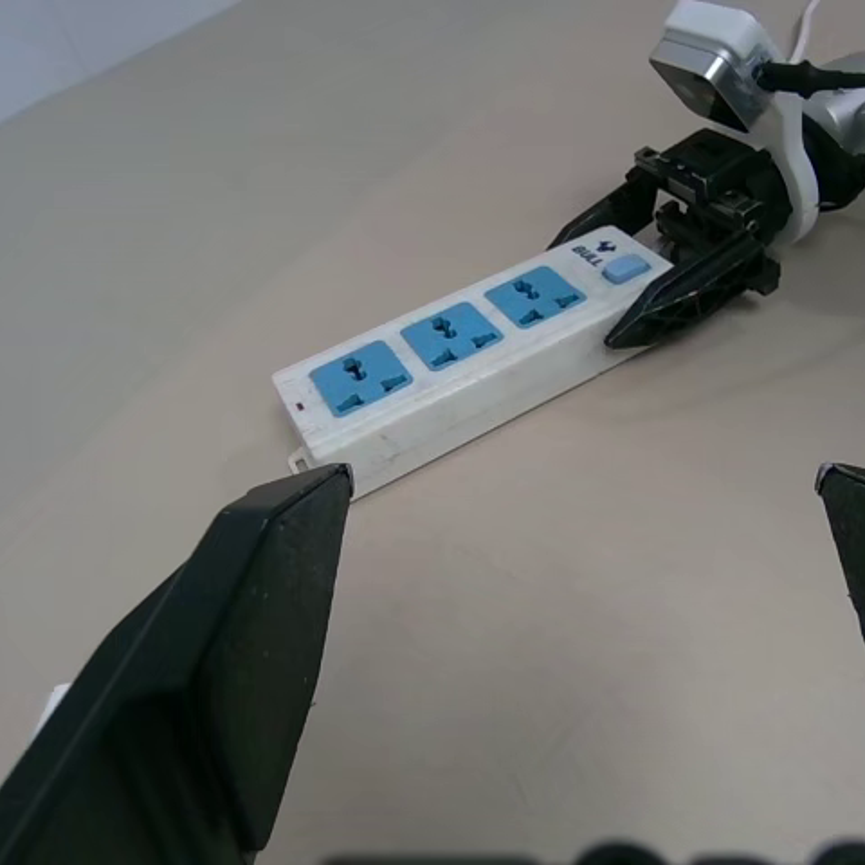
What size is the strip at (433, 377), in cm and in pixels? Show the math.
True span ≈ 17.6 cm
Edge pixels: (303, 441), (669, 264)
Span in pixels = √((669 - 303)² + (441 - 264)²) = 407 px
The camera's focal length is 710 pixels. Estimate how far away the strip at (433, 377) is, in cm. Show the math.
Distance from the camera = focal length × true span / span in pixels = 710 × 17.6 / 407 = 30.7 cm
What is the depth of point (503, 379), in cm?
29.7
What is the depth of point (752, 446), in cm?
28.7
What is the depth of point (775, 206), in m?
0.313
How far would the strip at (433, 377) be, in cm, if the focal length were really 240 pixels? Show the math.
Distance from the camera = focal length × true span / span in pixels = 240 × 17.6 / 407 = 10.4 cm
